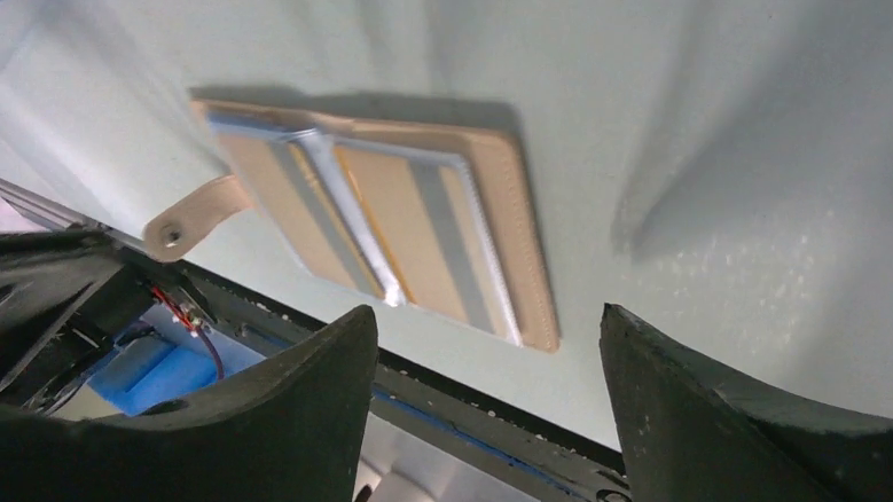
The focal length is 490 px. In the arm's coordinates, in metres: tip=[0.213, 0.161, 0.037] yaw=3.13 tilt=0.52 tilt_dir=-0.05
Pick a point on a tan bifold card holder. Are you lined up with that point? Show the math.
Tan bifold card holder: at (393, 199)
Where the gripper would land: (531, 250)
Error right in the picture ≈ -0.051 m
Error up in the picture ≈ 0.004 m
Picture right, in the arm's axes = (cos(yaw), sin(yaw)) = (cos(3.13), sin(3.13)) = (-1.000, 0.012)
Picture up, in the arm's axes = (-sin(yaw), cos(yaw)) = (-0.012, -1.000)
Move = error right × picture right + error up × picture up = -0.051 × (-1.000, 0.012) + 0.004 × (-0.012, -1.000) = (0.051, -0.005) m
New position = tip + move = (0.213, 0.161) + (0.051, -0.005) = (0.264, 0.156) m
Length of the move = √(0.051² + (-0.005)²) = 0.051 m
Lined up (within 0.02 m)? 0.051 ≥ 0.02, so no
